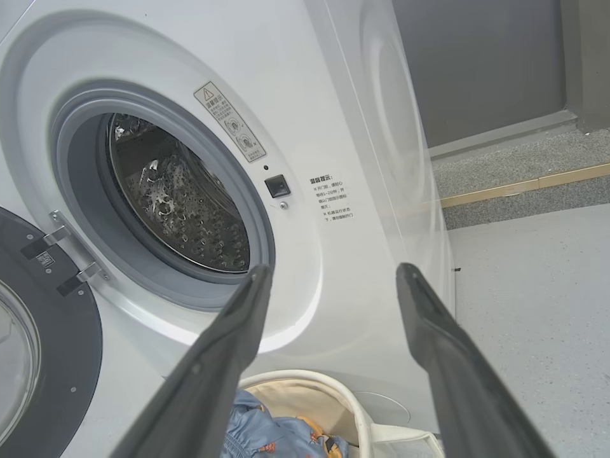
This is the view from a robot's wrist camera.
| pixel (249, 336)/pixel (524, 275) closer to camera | pixel (249, 336) |
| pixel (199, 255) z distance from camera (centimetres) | 60.4 |
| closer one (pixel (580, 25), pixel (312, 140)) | pixel (312, 140) |
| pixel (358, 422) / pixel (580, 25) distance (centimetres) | 112.7 |
